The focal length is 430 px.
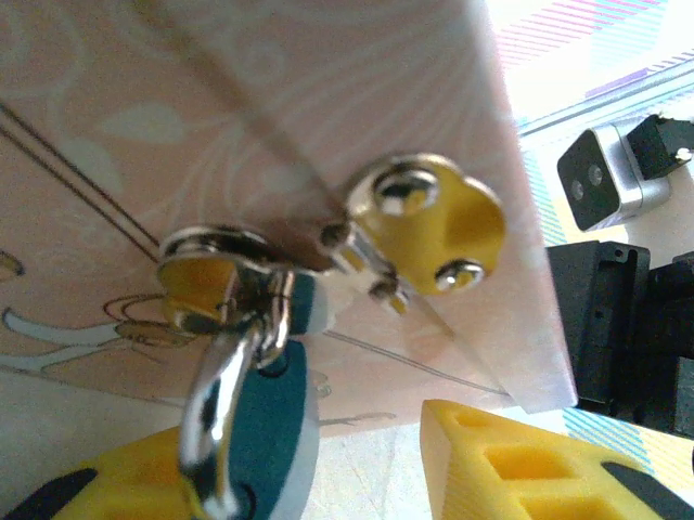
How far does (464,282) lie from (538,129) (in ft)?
2.530

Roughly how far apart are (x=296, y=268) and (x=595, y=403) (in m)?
0.165

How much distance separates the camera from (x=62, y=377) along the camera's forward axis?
0.076 meters

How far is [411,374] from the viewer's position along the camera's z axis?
9.2 cm

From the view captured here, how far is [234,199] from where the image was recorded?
0.044 m

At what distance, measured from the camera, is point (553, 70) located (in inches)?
23.67

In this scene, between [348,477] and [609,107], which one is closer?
[348,477]

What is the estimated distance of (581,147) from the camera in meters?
0.212

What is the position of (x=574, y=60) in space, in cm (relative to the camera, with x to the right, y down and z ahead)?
(32.6, -28.2, 58.9)

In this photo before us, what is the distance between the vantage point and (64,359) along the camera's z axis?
0.069 m

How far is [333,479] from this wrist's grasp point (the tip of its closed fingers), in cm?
7.2

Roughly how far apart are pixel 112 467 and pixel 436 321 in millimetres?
55

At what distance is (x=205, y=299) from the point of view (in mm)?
53

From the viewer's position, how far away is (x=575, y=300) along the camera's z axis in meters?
0.159

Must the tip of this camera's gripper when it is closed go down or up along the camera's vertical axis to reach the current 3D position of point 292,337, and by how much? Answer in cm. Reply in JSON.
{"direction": "up", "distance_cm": 2.2}

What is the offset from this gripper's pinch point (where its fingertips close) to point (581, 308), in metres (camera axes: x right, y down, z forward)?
(0.089, -0.018, 0.065)

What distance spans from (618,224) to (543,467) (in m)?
0.172

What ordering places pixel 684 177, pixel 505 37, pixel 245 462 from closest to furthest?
pixel 245 462
pixel 684 177
pixel 505 37

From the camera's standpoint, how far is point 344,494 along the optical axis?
0.152m

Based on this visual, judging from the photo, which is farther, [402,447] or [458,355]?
[402,447]

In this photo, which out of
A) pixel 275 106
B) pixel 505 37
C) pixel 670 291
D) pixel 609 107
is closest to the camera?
pixel 275 106

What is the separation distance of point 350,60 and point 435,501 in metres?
0.082

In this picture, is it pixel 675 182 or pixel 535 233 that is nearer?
pixel 535 233

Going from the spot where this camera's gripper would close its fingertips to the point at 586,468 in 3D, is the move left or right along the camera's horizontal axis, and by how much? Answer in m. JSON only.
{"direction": "right", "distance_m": 0.035}

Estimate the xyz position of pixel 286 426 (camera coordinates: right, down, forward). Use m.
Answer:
(-0.008, 0.026, 0.067)

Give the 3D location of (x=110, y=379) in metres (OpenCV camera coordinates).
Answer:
(-0.043, 0.022, 0.078)

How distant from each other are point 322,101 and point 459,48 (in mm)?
12
